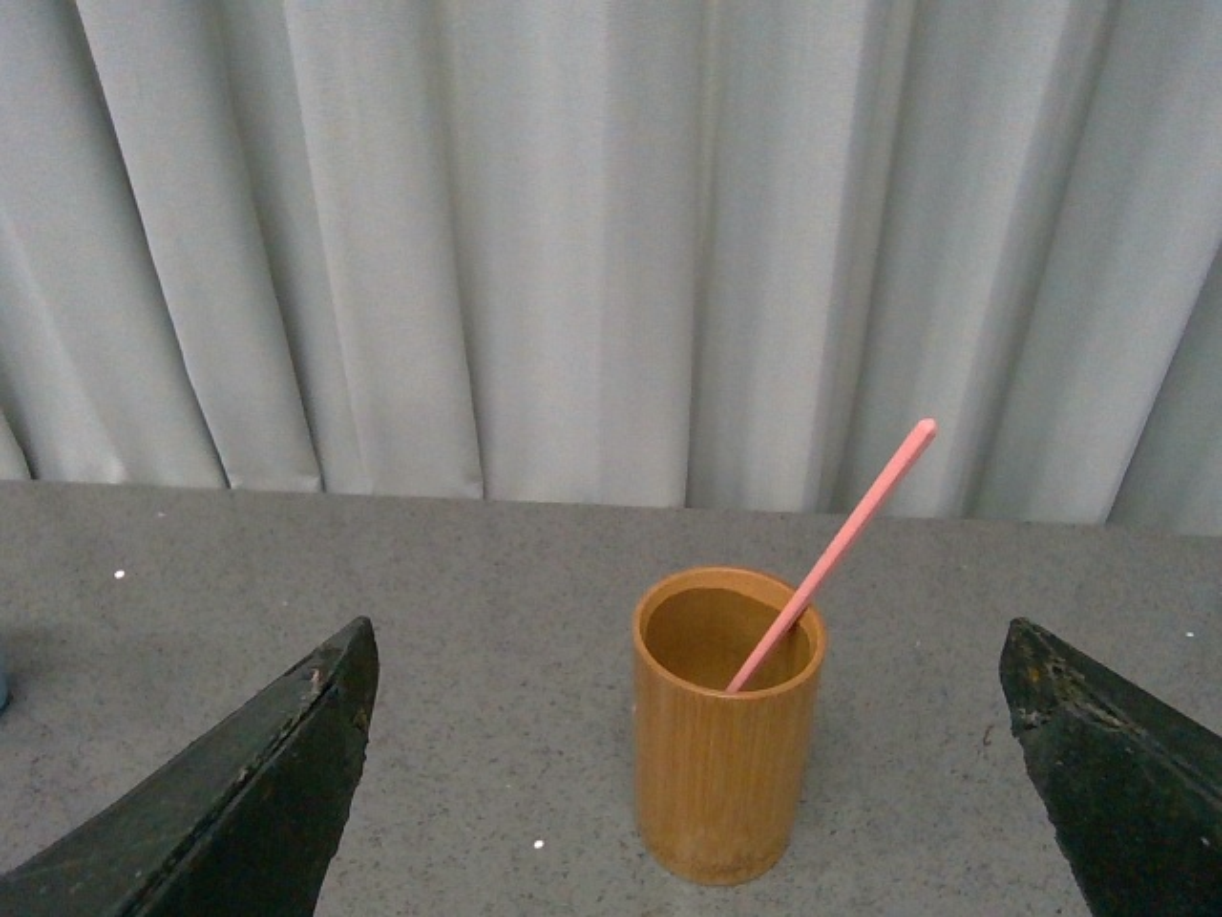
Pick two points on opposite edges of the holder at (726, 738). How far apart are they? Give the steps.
True span: about 7.4 cm
Edges: (636, 725), (810, 725)
Span in the image = 810 - 636 = 174 px
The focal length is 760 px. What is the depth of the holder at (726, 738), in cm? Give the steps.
Depth = focal length * true span / span in the image = 760 * 7.4 / 174 = 32.3 cm
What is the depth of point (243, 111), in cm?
52.6
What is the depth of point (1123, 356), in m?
0.566
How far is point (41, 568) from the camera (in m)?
0.568
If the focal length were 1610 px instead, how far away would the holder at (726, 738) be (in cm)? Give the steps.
Depth = focal length * true span / span in the image = 1610 * 7.4 / 174 = 68.5 cm
